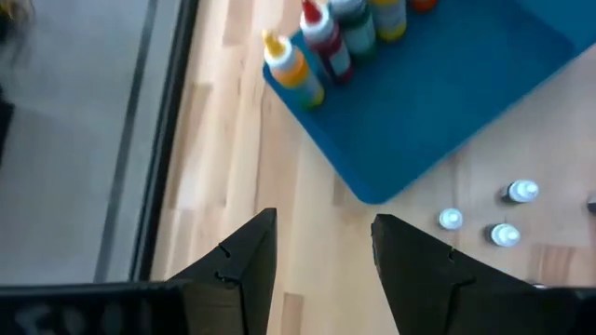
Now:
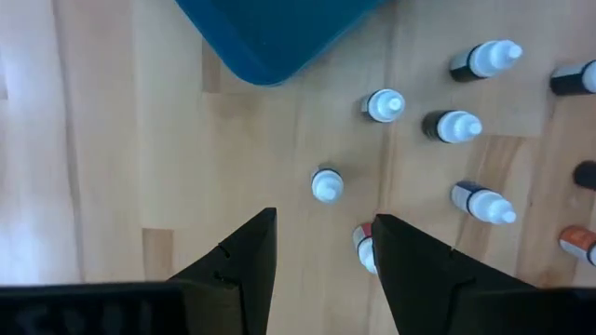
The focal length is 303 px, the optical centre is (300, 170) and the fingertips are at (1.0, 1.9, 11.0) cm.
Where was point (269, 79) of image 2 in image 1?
[375, 199]
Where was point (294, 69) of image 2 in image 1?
[392, 194]
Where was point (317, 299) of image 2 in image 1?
out of view
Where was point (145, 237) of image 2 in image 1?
[285, 300]
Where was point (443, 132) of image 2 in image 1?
[494, 238]
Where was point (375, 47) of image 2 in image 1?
[444, 182]
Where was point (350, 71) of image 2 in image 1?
[427, 196]
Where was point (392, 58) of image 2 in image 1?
[456, 188]
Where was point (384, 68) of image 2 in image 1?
[451, 195]
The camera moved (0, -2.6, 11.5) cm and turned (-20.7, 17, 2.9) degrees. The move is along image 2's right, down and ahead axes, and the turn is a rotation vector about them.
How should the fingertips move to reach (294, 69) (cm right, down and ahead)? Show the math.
In image 1: (392, 194)
Lens distortion: small, but there's too little parallax to triangulate reliably
Depth ≈ 12.5 cm
Right of the camera = (x - centre x) * depth / focal length = (294 - 300) * 12.5 / 303 = -0.2 cm
Down from the camera = (y - centre y) * depth / focal length = (69 - 170) * 12.5 / 303 = -4.2 cm
Offset = (right, down, depth) - fingertips = (-0.2, -4.2, 12.5) - (1.0, 1.9, 11.0) = (-1.2, -6.1, 1.5) cm
Would the fingertips close on that exact spot? no
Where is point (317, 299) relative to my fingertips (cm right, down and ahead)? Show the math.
In image 1: out of view, so can't triangulate
Depth ≈ 21.7 cm
Right of the camera = (x - centre x) * depth / focal length = (317 - 300) * 21.7 / 303 = 1.2 cm
Down from the camera = (y - centre y) * depth / focal length = (299 - 170) * 21.7 / 303 = 9.2 cm
Offset = (right, down, depth) - fingertips = (1.2, 9.2, 21.7) - (1.0, 1.9, 11.0) = (0.2, 7.3, 10.7) cm
Would the fingertips close on that exact spot? no
